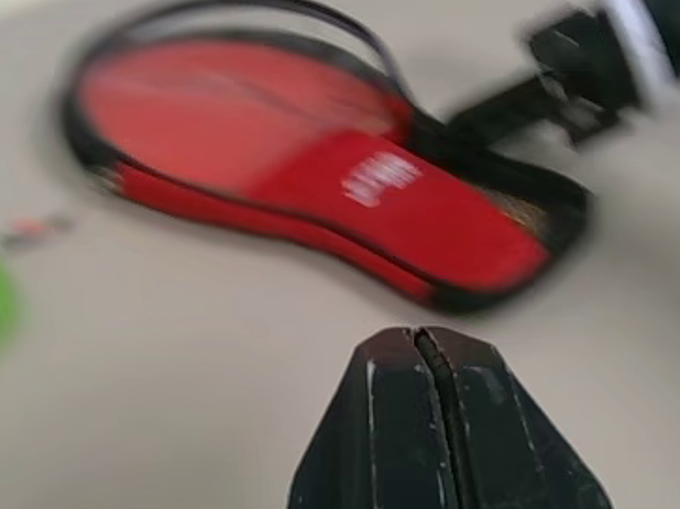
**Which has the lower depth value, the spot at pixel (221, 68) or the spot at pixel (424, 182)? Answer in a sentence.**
When the spot at pixel (221, 68) and the spot at pixel (424, 182) are compared by distance to the camera, the closer is the spot at pixel (424, 182).

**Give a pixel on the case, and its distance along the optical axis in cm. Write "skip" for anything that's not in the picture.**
(315, 174), 32.9 centimeters

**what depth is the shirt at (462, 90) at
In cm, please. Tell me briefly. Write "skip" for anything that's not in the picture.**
skip

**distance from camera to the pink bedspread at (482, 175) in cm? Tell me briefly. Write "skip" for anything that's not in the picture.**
skip

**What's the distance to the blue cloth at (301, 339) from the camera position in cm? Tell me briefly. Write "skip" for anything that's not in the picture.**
skip

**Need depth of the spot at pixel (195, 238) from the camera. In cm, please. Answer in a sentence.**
The camera is separated from the spot at pixel (195, 238) by 32.1 centimeters.

